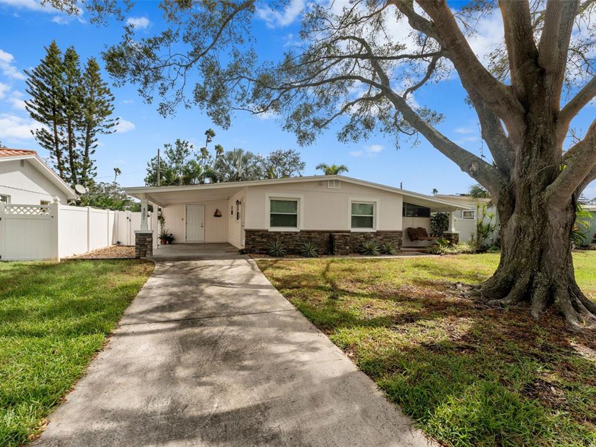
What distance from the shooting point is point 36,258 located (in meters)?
7.93

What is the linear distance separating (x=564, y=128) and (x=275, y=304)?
5.74 m

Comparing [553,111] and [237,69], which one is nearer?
[553,111]

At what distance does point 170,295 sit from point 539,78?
24.5ft

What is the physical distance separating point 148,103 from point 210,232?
9.06 m

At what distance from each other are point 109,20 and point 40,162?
9.25 m

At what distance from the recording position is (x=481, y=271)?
797cm

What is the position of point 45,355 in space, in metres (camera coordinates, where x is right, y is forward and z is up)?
(-2.53, 2.62, -1.32)

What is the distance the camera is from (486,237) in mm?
14015

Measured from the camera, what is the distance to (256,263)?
8.48 meters

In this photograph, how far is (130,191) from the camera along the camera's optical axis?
8358 mm

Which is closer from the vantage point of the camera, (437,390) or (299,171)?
(437,390)

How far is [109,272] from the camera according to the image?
6.49 meters

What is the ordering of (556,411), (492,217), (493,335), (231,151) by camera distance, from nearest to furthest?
(556,411) → (493,335) → (492,217) → (231,151)

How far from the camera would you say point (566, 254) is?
4.74 meters

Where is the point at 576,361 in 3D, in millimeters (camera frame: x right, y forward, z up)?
(2895, 3011, -1446)

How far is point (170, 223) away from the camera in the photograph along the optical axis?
15.5m

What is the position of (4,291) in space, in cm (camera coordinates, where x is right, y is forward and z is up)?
(-518, 458, -121)

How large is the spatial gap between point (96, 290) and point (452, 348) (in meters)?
5.79

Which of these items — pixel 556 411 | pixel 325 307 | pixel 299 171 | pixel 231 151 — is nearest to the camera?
pixel 556 411

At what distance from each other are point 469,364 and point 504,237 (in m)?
3.44

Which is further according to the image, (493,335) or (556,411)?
(493,335)

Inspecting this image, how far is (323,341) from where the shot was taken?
3.30m
